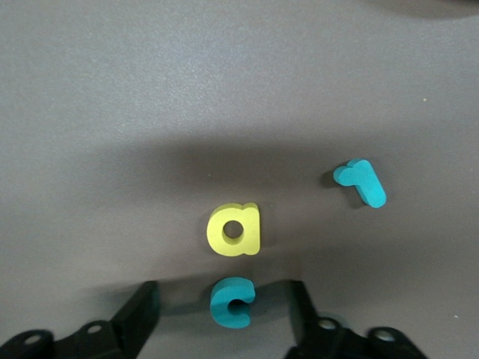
### Which direction along the image's vertical axis must the gripper shift to point at the yellow foam letter located at 247,215?
up

### Tell me which way, left or right, the TCP should go for the yellow foam letter located at 247,215.
right

